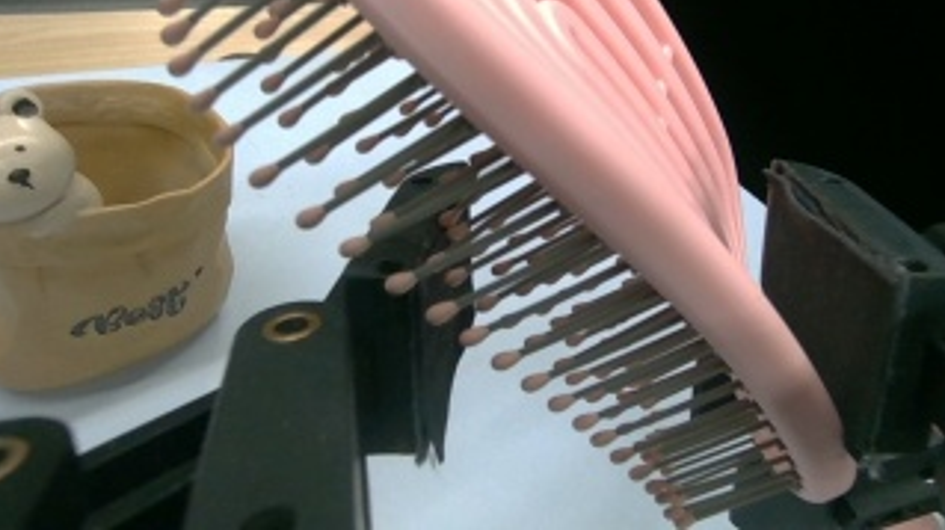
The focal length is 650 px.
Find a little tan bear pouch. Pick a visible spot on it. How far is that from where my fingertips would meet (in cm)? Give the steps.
Where the fingertips would meet: pixel (606, 217), depth ≈ 11.4 cm
Little tan bear pouch: pixel (87, 265), depth ≈ 18.6 cm
Forward = object depth − fingertip depth = 18.6 − 11.4 = 7.2 cm
Right of the fingertips ≈ -14.5 cm
Down from the fingertips ≈ 1.9 cm
Straight-line distance = √(forward² + right² + down²) = √(7.2² + (-14.5)² + 1.9²) = 16.3 cm
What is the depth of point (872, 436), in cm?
7.8
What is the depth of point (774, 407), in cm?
8.2
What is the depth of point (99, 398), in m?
0.215
